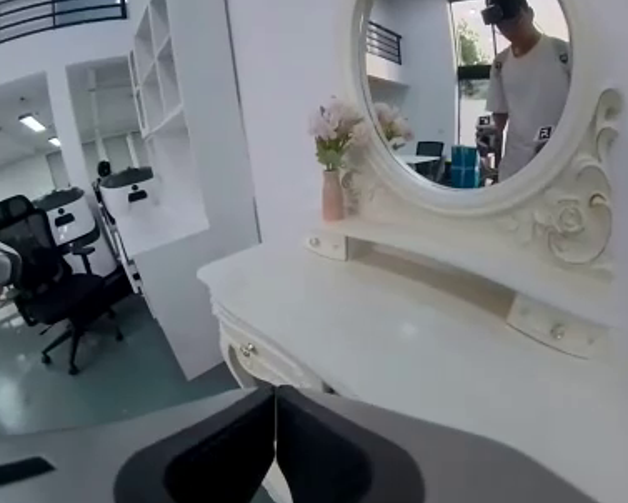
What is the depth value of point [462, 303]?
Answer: approximately 47.1 centimetres
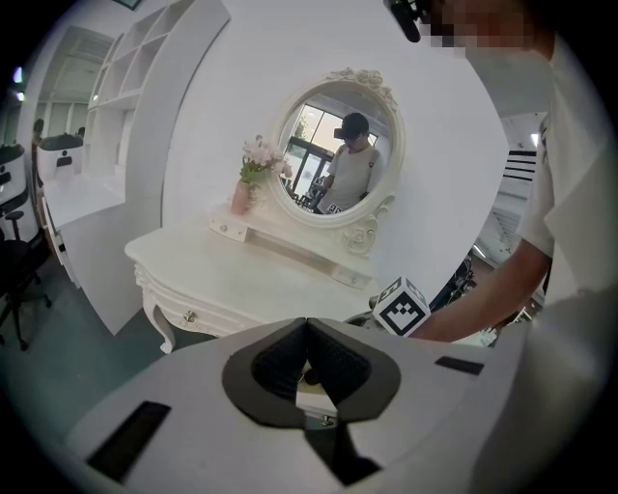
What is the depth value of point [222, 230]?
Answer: approximately 52.0 centimetres
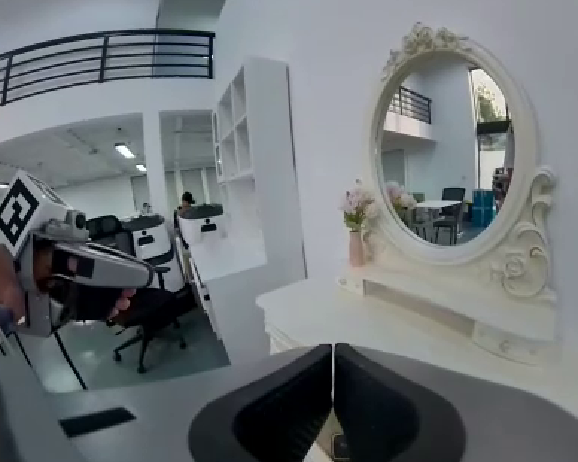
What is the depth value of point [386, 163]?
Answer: approximately 72.7 centimetres
